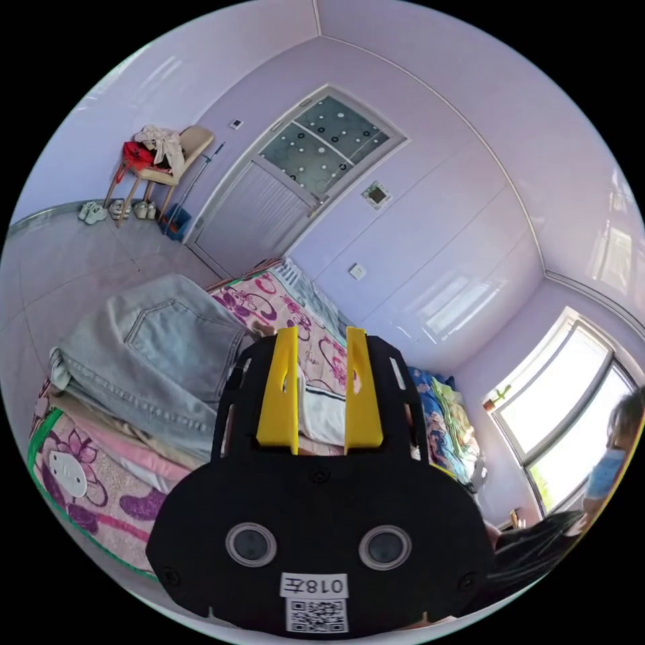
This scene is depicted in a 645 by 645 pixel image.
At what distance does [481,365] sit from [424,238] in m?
1.571

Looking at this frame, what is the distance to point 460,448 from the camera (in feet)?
3.328

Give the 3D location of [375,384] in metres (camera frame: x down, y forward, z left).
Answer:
(0.026, 0.082, -0.023)

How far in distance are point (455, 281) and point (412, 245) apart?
58.0 centimetres

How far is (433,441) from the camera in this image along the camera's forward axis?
1.060 m

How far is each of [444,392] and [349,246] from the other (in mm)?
1620

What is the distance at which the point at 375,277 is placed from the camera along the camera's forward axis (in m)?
1.574

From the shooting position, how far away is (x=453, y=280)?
1517 millimetres

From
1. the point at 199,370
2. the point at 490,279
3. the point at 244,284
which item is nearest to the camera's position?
the point at 199,370

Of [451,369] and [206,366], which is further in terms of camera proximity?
[451,369]

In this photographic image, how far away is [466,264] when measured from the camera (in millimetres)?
1434

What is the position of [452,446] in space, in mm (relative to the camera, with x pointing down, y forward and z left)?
(855, 1017, -927)

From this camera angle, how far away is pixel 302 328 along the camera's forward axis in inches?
35.15

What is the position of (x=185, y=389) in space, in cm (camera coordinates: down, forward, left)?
(8.6, 21.5, 19.5)

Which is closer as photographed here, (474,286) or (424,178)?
(424,178)

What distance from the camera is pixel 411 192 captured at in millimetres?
1227

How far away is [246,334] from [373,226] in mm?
1444

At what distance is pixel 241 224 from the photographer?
4.718 feet

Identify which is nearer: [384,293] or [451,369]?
[384,293]

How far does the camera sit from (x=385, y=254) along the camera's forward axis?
4.862ft

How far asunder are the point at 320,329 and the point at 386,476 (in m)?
1.013

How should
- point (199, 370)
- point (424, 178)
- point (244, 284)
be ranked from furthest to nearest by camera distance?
point (424, 178), point (244, 284), point (199, 370)

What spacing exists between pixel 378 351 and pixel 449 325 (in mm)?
2067
